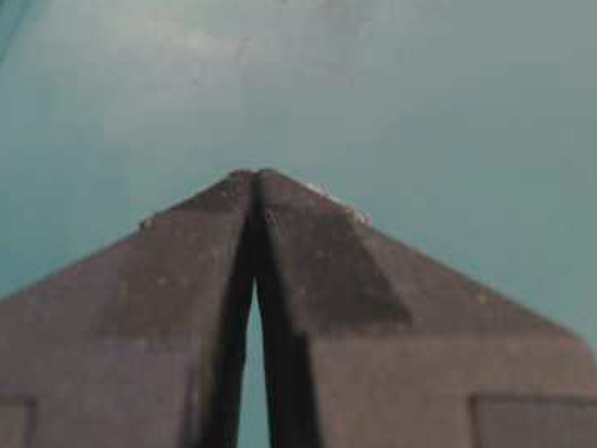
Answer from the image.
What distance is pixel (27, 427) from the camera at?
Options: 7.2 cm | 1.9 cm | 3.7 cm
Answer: 7.2 cm
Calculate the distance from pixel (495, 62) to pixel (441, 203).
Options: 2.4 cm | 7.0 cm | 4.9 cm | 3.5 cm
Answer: 4.9 cm
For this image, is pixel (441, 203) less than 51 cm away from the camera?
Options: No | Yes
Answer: Yes
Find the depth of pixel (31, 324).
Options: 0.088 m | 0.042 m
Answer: 0.088 m
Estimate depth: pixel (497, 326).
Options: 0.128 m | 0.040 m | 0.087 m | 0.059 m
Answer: 0.087 m
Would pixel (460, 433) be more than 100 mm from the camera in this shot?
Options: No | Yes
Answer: No
